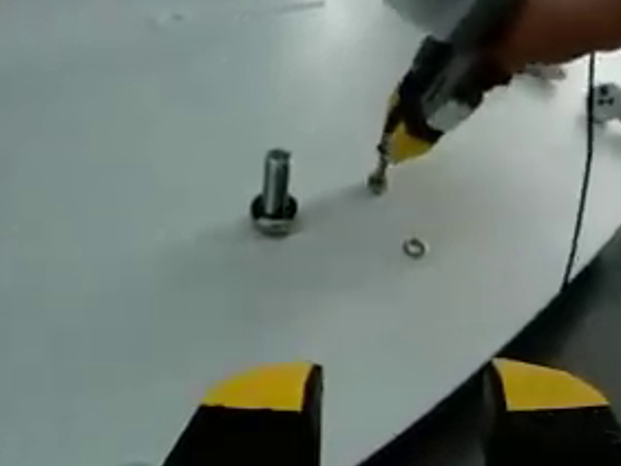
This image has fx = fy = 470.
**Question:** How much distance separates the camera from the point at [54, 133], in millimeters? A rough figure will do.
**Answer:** about 414 mm

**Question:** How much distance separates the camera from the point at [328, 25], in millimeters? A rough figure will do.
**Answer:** about 657 mm

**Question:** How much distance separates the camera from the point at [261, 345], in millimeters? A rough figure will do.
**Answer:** about 303 mm

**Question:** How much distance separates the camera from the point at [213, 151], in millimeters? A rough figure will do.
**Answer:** about 427 mm

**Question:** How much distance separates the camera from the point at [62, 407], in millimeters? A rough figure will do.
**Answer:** about 250 mm

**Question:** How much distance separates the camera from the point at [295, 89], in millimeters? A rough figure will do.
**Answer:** about 516 mm

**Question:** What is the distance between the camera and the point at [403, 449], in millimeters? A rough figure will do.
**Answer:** about 269 mm

